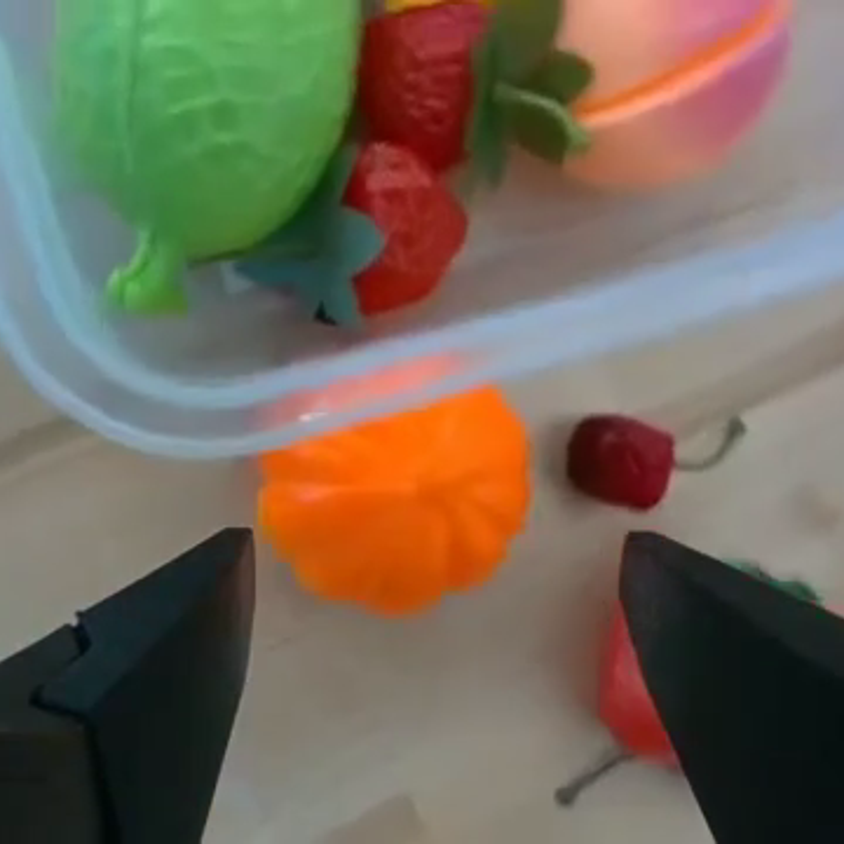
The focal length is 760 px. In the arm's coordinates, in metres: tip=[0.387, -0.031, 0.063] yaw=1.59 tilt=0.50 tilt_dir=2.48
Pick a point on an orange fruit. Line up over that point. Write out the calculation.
Orange fruit: pixel (395, 498)
Going straight down, the gripper lands at: (392, 546)
Error right in the image ≈ 0.000 m
Error up in the image ≈ 0.008 m
Image right, in the arm's axes = (cos(yaw), sin(yaw)) = (cos(1.59), sin(1.59)) = (-0.019, 1.000)
Image up, in the arm's axes = (-sin(yaw), cos(yaw)) = (-1.000, -0.019)
Move = error right × image right + error up × image up = 0.000 × (-0.019, 1.000) + 0.008 × (-1.000, -0.019) = (-0.008, 0.000) m
New position = tip + move = (0.387, -0.031) + (-0.008, 0.000) = (0.379, -0.031) m
Length of the move = √((-0.008)² + 0.000²) = 0.008 m
Lined up already (within 0.02 m)? 0.008 < 0.02, so yes
